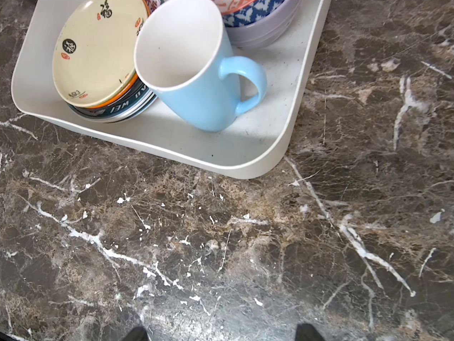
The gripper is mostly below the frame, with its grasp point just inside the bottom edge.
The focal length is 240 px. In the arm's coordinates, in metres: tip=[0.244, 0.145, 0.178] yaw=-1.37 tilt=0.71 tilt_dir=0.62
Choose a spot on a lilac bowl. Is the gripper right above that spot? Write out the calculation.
Lilac bowl: at (269, 30)
Going straight down, the gripper lands at: (273, 280)
Offset right in the image ≈ 0.013 m
Offset up in the image ≈ 0.228 m
Image right, in the arm's axes = (cos(yaw), sin(yaw)) = (cos(-1.37), sin(-1.37)) = (0.199, -0.980)
Image up, in the arm's axes = (-sin(yaw), cos(yaw)) = (0.980, 0.199)
Move = offset right · image right + offset up · image up = 0.013 · (0.199, -0.980) + 0.228 · (0.980, 0.199) = (0.226, 0.033) m
Goal = tip + move = (0.244, 0.145) + (0.226, 0.033) = (0.470, 0.178) m
Distance to move = √(0.226² + 0.033²) = 0.228 m
Lined up (within 0.02 m)? 0.228 ≥ 0.02, so no
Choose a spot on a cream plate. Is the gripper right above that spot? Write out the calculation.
Cream plate: at (99, 45)
Going straight down, the gripper lands at: (273, 280)
Offset right in the image ≈ -0.214 m
Offset up in the image ≈ 0.283 m
Image right, in the arm's axes = (cos(yaw), sin(yaw)) = (cos(-1.37), sin(-1.37)) = (0.199, -0.980)
Image up, in the arm's axes = (-sin(yaw), cos(yaw)) = (0.980, 0.199)
Move = offset right · image right + offset up · image up = -0.214 · (0.199, -0.980) + 0.283 · (0.980, 0.199) = (0.235, 0.266) m
Goal = tip + move = (0.244, 0.145) + (0.235, 0.266) = (0.479, 0.411) m
Distance to move = √(0.235² + 0.266²) = 0.355 m
Lined up (within 0.02 m)? 0.355 ≥ 0.02, so no
